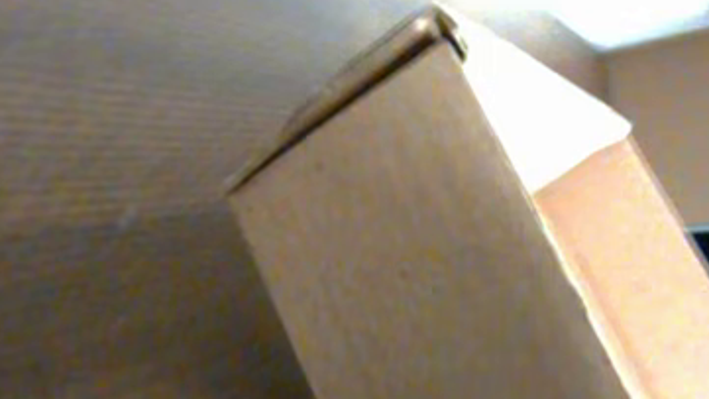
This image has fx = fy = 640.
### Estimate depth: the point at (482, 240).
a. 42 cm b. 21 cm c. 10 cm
c. 10 cm

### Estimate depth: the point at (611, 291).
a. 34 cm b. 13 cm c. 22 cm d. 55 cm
c. 22 cm

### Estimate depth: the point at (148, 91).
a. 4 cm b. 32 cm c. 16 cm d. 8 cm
c. 16 cm

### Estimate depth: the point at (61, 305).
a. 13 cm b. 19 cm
a. 13 cm

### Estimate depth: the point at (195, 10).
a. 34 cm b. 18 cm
b. 18 cm

